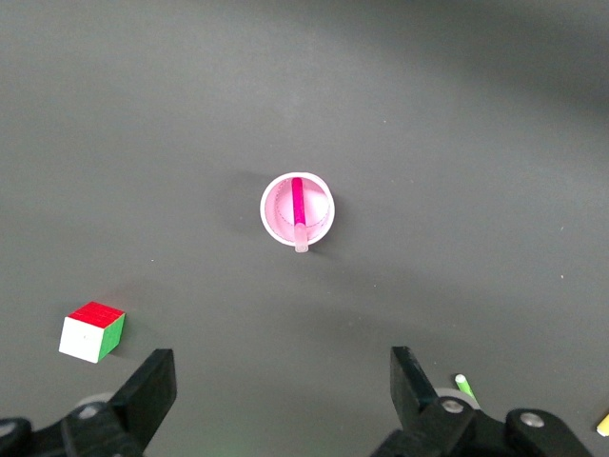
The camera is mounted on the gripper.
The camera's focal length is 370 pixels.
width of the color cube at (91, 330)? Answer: 8.5cm
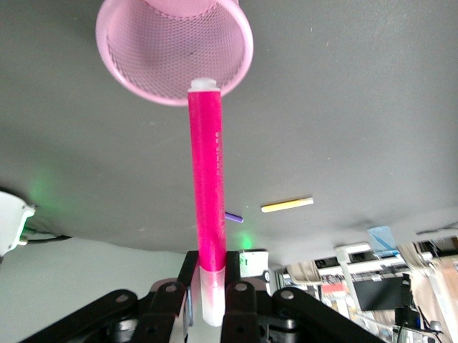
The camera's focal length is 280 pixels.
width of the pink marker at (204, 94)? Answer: 1.4cm
